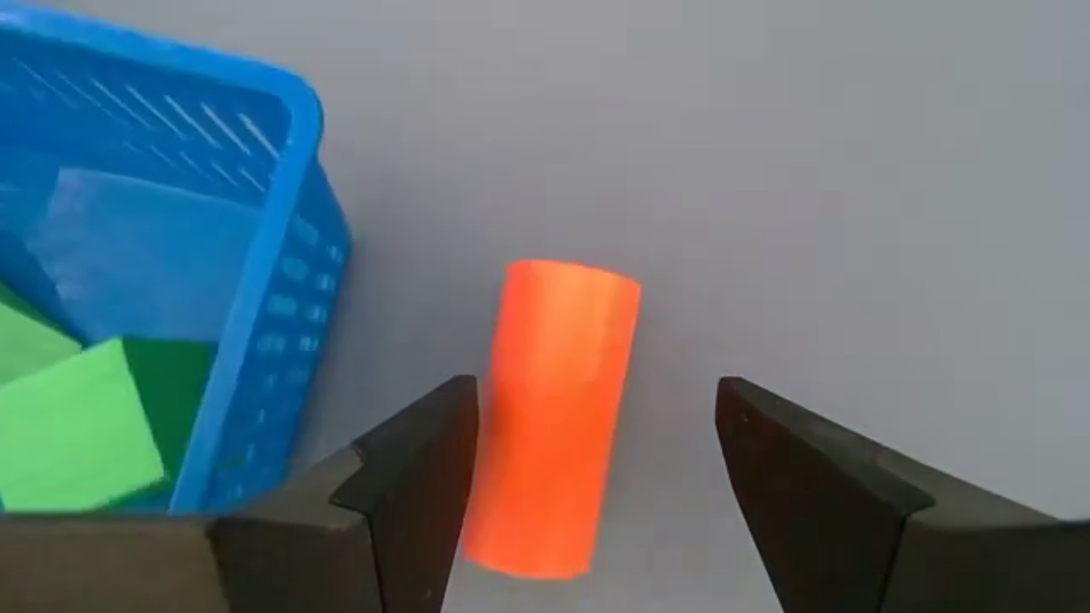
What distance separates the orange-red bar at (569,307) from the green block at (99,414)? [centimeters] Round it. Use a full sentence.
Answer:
The Euclidean distance from the orange-red bar at (569,307) to the green block at (99,414) measures 9 cm.
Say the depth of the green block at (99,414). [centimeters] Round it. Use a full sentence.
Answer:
Measured from the camera, the green block at (99,414) is 10 cm away.
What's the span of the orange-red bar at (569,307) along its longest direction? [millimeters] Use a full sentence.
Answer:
The longest measurement of the orange-red bar at (569,307) is around 61 mm.
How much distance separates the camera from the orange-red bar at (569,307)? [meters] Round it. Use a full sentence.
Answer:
From the lens, the orange-red bar at (569,307) is about 0.11 m away.
